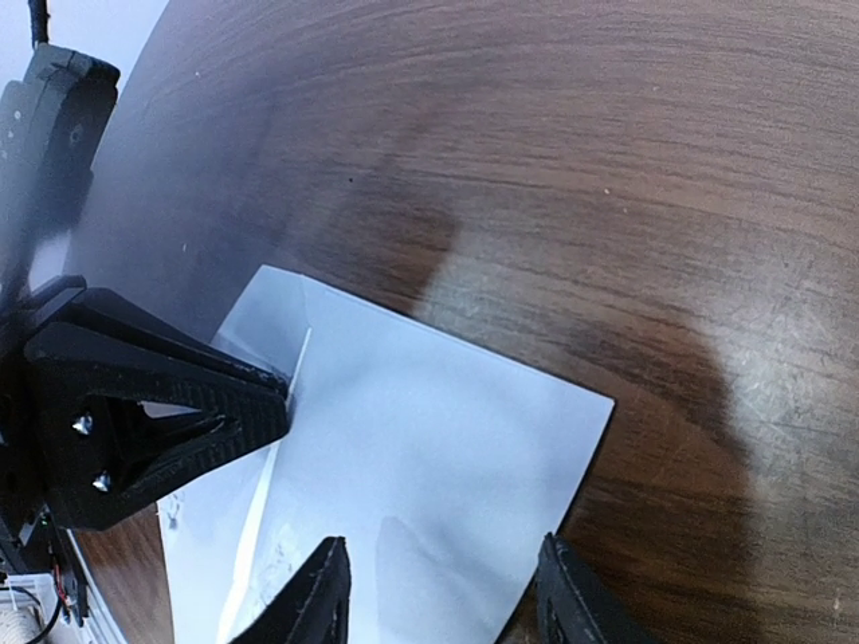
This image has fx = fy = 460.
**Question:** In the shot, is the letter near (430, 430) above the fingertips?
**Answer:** Yes.

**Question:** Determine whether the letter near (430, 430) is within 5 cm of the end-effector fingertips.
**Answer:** Yes.

